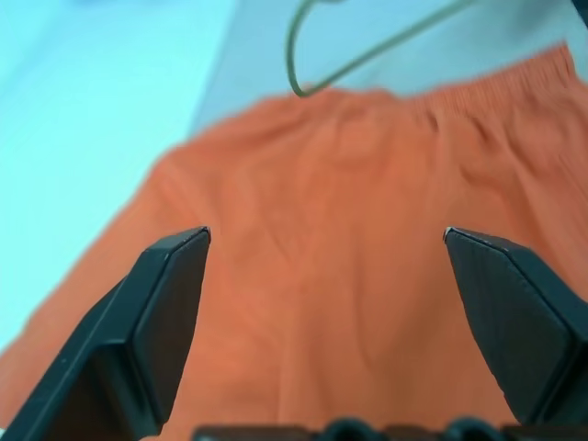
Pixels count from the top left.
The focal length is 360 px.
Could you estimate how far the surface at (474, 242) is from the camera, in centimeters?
9.3 cm
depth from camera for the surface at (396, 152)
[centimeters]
27.4 cm
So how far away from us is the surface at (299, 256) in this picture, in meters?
0.259 m
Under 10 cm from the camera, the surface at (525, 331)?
yes
